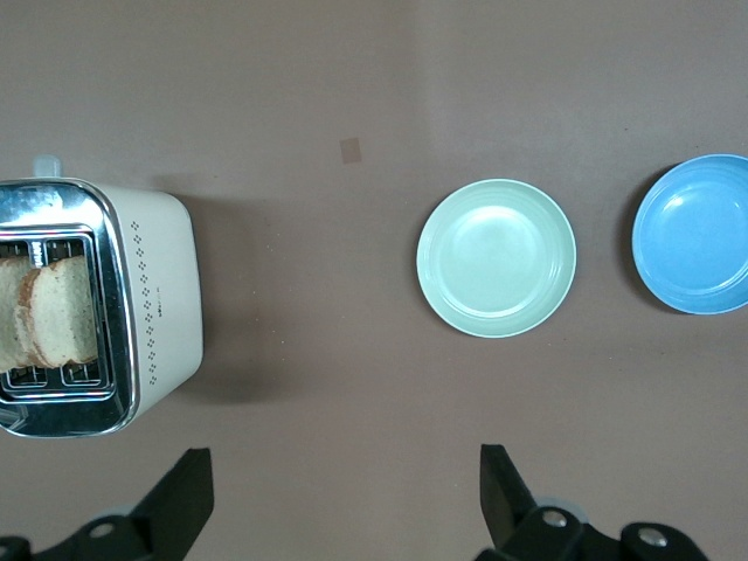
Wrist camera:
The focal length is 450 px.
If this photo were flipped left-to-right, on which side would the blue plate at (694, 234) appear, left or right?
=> left
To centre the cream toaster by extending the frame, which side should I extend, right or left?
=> left
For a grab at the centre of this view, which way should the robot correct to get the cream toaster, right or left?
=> left
